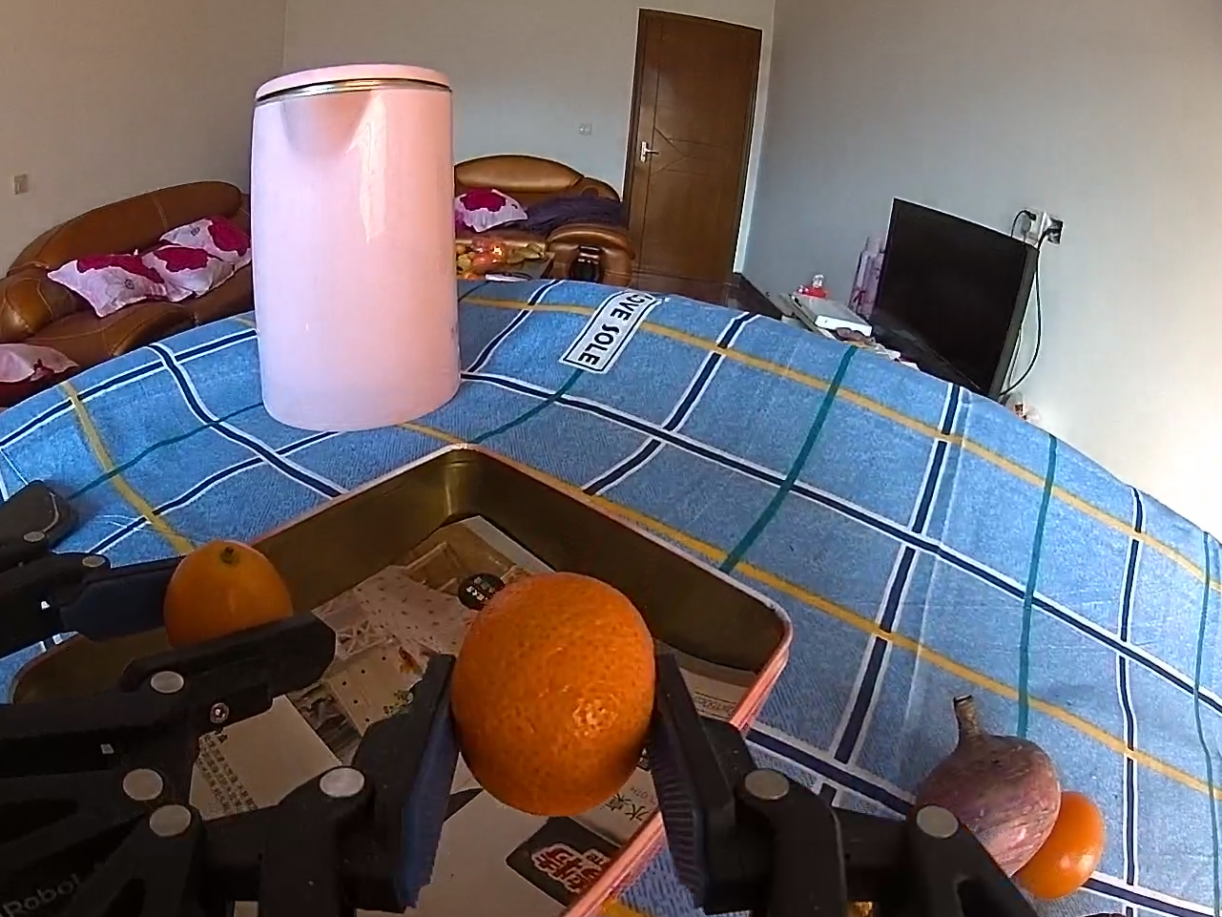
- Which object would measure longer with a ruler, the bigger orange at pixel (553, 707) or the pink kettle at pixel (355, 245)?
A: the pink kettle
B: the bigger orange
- A: the pink kettle
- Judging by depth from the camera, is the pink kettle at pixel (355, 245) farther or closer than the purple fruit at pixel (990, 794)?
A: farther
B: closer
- A: farther
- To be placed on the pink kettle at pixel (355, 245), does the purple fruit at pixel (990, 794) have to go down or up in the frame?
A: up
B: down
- A: up
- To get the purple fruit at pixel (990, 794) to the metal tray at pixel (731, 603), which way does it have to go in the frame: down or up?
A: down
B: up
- B: up
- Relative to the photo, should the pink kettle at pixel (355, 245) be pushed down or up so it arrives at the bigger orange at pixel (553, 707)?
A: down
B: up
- A: down
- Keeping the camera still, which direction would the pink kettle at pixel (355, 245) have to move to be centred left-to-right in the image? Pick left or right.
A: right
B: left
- A: right
